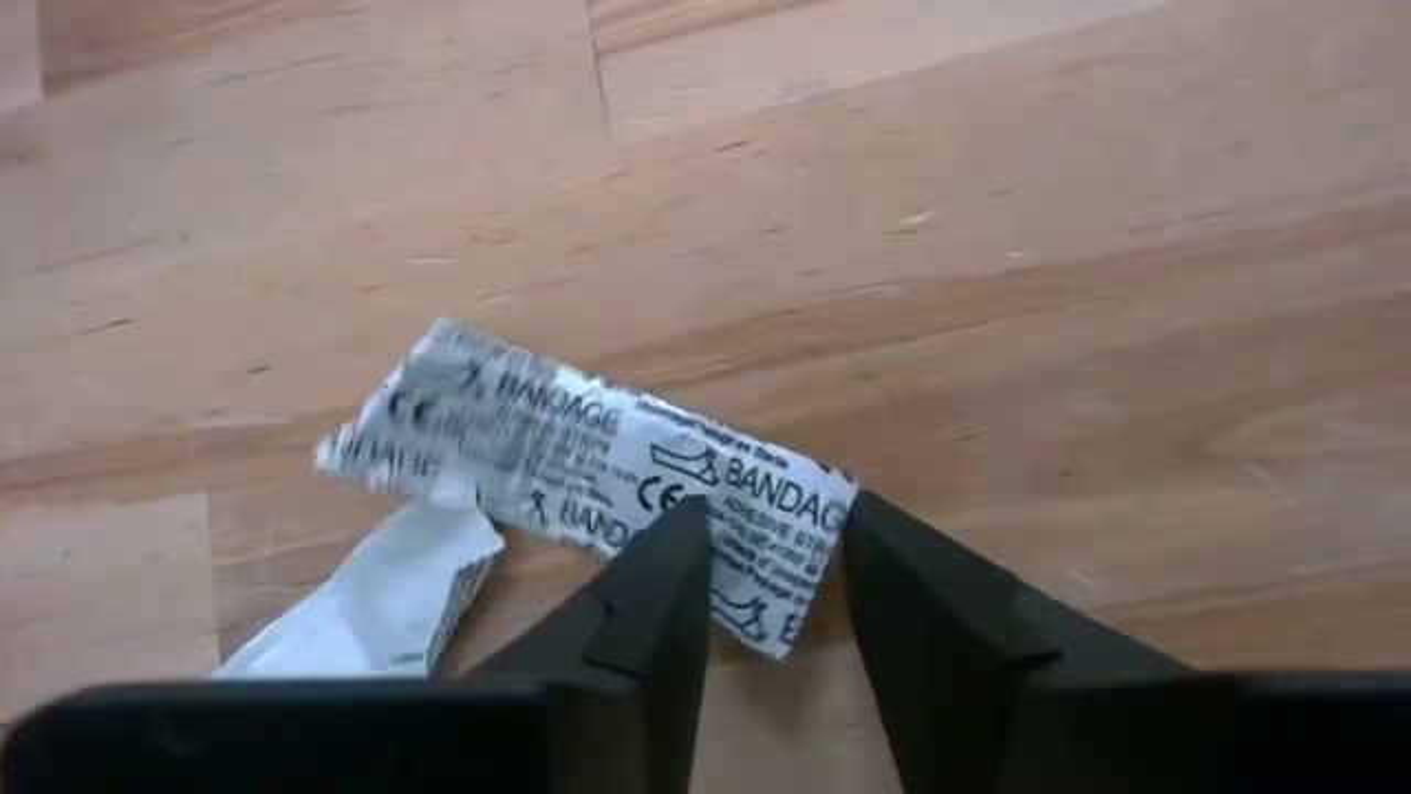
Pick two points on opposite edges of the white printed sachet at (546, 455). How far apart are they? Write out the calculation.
Physical size ≈ 7.4 cm
Edges: (381, 388), (823, 570)
Apparent size = sqrt((823 - 381)^2 + (570 - 388)^2) = 478 px
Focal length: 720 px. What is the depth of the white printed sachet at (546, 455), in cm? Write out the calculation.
Depth = focal length * physical size / apparent size = 720 * 7.4 / 478 = 11.1 cm
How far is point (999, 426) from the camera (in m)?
0.102
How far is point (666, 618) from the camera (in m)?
0.067
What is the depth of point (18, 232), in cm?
14.0
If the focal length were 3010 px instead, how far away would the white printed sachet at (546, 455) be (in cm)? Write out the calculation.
Depth = focal length * physical size / apparent size = 3010 * 7.4 / 478 = 46.6 cm
